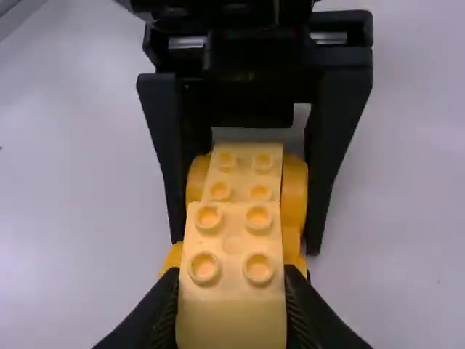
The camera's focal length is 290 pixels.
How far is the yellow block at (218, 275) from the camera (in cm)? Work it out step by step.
True size ≈ 3.2 cm
Edges: (180, 275), (282, 275)
Size in the image = 282 − 180 = 102 px
Distance from the camera = focal length × true size / size in the image = 290 × 3.2 / 102 = 9.1 cm
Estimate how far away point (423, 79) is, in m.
0.206
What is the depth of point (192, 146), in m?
0.137
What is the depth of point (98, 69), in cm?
25.8
